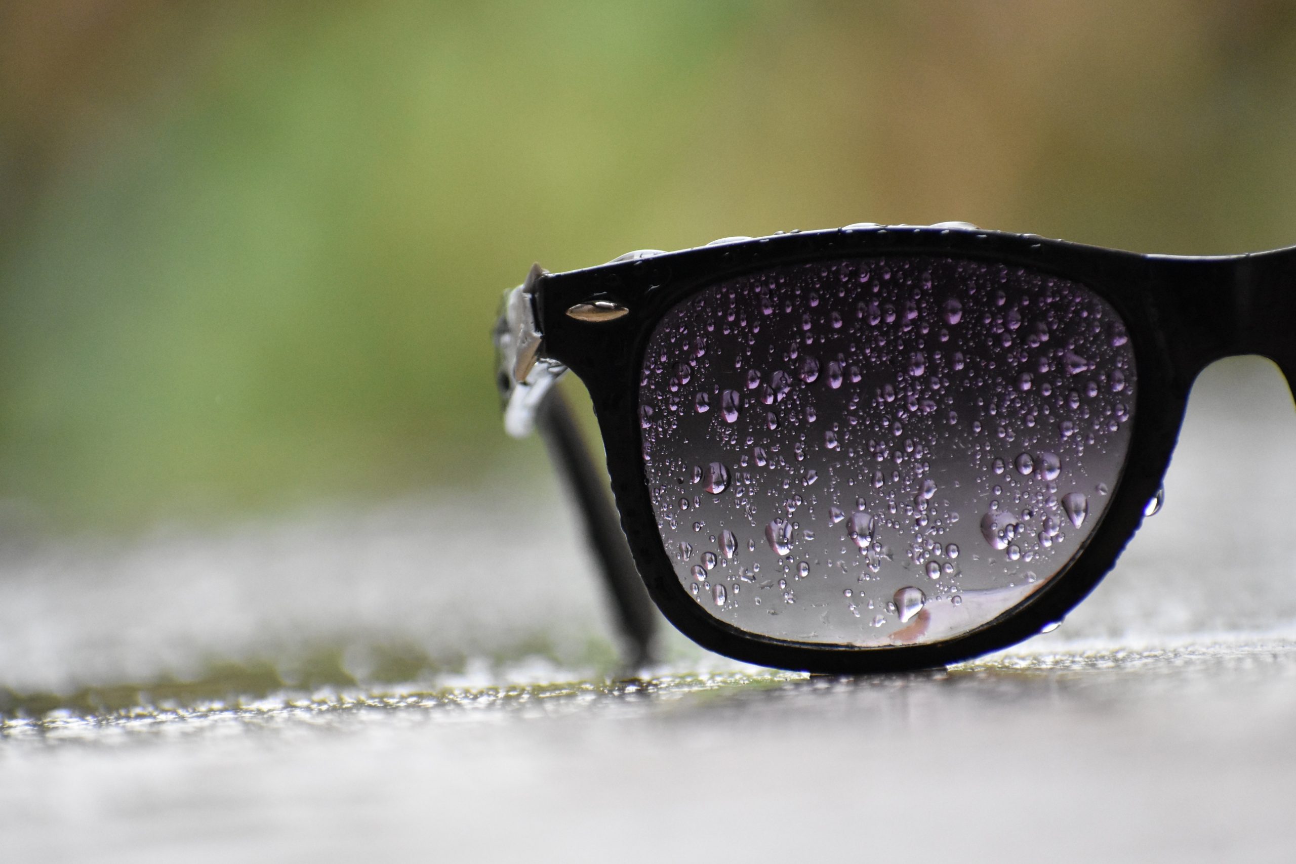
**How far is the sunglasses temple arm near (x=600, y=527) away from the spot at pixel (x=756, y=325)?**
Around 5.6 cm

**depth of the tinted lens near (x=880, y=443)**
Around 11.4 cm

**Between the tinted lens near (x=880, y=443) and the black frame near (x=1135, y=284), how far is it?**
Around 2.8 cm

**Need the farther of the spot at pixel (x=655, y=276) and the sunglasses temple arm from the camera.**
The sunglasses temple arm

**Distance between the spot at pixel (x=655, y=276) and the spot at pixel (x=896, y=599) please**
Around 3.9 cm

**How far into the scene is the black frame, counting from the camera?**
Around 11.3 cm

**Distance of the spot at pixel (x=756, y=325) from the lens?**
Around 11.6 cm

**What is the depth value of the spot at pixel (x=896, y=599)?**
Around 11.3 cm

